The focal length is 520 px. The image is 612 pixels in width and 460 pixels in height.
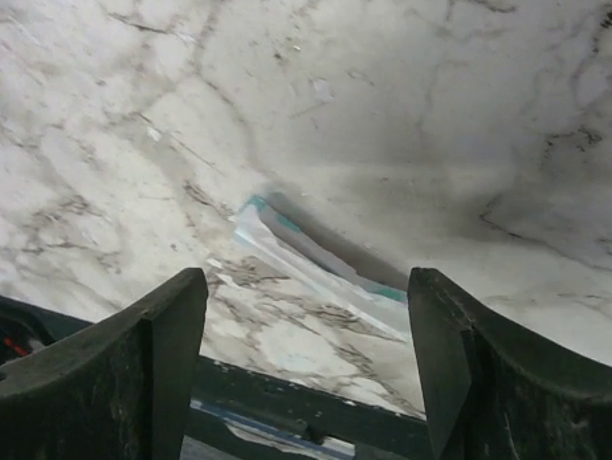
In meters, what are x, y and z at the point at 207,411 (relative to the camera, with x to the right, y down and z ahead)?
(-0.068, 0.126, 0.369)

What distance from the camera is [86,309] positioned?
370 millimetres

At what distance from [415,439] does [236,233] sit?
0.137 metres

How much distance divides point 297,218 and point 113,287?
6.88 inches

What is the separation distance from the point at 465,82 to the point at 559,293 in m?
0.071

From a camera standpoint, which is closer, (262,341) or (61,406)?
(61,406)

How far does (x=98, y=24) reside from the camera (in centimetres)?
17.8

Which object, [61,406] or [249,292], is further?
[249,292]

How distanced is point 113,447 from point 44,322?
0.411m

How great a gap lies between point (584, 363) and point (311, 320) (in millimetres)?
160

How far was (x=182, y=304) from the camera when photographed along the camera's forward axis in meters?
0.124

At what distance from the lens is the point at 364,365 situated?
233 millimetres

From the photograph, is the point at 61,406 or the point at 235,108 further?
the point at 235,108

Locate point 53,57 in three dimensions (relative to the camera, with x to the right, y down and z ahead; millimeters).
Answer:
(-98, -67, 203)

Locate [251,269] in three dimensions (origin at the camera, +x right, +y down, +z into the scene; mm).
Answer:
(-24, 17, 229)

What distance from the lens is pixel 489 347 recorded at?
0.086 m

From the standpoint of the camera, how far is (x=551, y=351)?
0.273ft

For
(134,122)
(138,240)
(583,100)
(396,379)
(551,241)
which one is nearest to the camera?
(583,100)

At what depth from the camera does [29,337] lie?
1.540ft

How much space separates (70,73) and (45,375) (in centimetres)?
16.1

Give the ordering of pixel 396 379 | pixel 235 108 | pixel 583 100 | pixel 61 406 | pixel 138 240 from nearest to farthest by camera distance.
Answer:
pixel 61 406 → pixel 583 100 → pixel 235 108 → pixel 396 379 → pixel 138 240

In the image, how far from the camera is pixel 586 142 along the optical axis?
0.119m

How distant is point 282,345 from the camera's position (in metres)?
0.260
